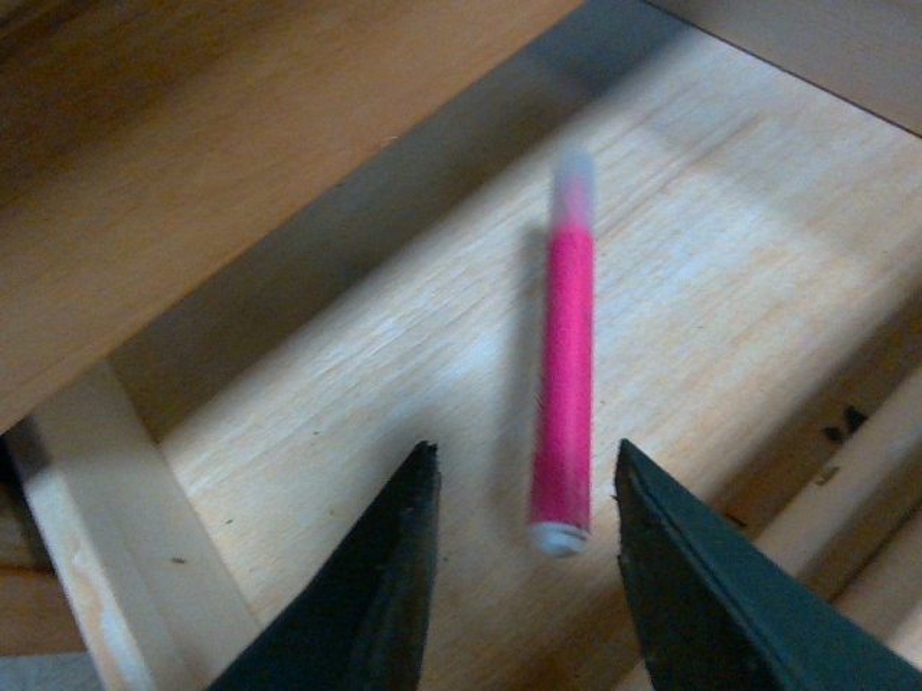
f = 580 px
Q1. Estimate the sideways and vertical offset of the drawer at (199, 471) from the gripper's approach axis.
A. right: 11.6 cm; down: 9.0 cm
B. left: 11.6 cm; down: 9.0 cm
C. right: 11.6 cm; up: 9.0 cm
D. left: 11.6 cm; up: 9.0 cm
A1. B

